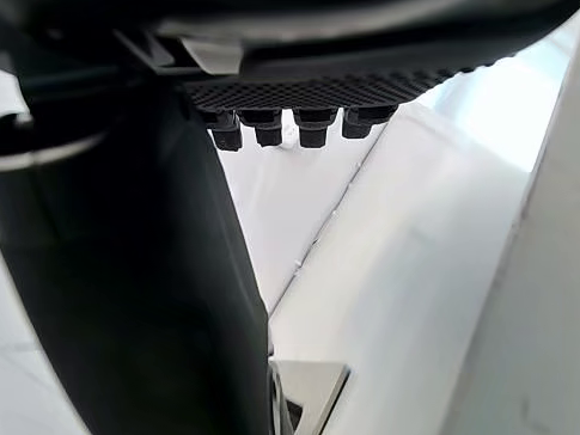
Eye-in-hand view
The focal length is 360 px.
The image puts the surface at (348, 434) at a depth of 130 mm.
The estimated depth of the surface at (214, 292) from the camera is 62 mm.
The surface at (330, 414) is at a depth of 149 mm.
